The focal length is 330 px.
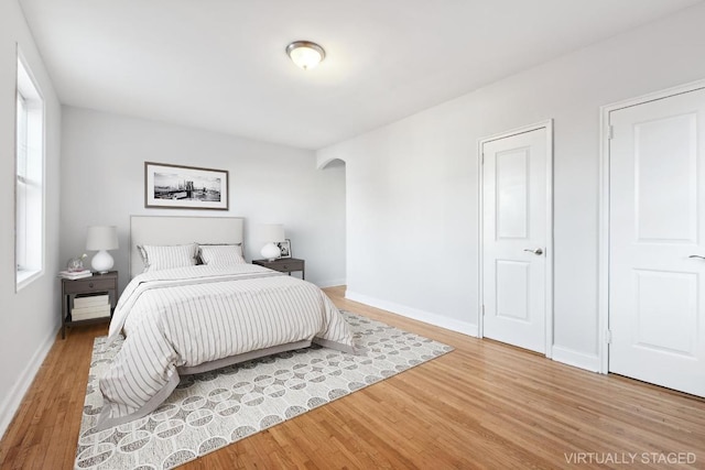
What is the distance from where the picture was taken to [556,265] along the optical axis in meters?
2.81

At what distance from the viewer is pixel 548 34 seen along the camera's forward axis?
96.3 inches

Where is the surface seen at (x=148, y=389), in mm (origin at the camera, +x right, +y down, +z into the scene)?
(-1249, 942, 1986)

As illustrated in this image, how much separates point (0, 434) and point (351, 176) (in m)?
4.34

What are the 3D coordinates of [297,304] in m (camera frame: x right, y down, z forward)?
(-0.47, 0.60, 2.82)

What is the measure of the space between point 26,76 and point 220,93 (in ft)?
4.91

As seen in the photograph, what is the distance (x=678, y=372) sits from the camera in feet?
7.29

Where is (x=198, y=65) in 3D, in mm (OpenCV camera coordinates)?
(-1361, -1502, 2879)

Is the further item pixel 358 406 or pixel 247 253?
pixel 247 253

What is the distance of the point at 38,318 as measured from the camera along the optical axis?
2746 mm

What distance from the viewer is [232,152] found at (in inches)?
198

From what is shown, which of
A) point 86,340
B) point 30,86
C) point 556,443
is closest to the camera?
point 556,443

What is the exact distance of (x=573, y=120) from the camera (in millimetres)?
2699

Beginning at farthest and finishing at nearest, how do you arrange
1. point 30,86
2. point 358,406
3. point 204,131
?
point 204,131 > point 30,86 > point 358,406

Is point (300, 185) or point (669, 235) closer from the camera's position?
point (669, 235)

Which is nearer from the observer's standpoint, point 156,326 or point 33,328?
point 156,326

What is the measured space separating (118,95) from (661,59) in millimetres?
4886

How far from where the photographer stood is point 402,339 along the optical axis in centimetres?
328

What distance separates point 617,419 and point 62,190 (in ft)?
18.3

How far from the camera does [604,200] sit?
8.28 ft

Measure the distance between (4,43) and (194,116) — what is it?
2332 millimetres

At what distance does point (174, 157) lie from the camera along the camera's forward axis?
456 cm

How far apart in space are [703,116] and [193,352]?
374 cm
